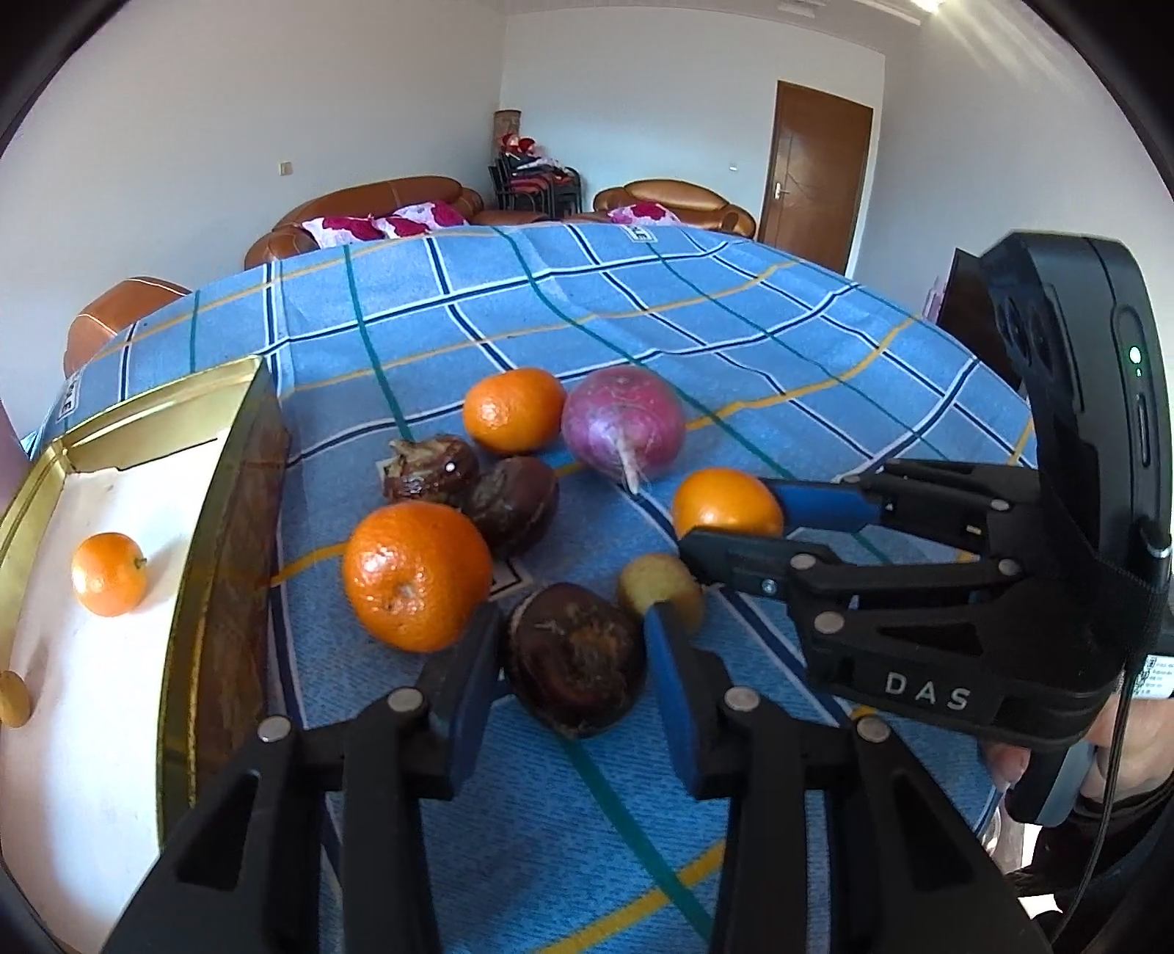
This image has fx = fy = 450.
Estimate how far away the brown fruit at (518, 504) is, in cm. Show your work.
Actual span ≈ 3.1 cm
Edges: (492, 467), (541, 537)
Span in the image = √((541 − 492)² + (537 − 467)²) = 85 px
Distance = focal length × actual span ÷ span in the image = 450 × 3.1 ÷ 85 = 16.4 cm
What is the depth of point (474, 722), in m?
0.083
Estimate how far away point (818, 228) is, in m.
3.084
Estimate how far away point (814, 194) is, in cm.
288.7
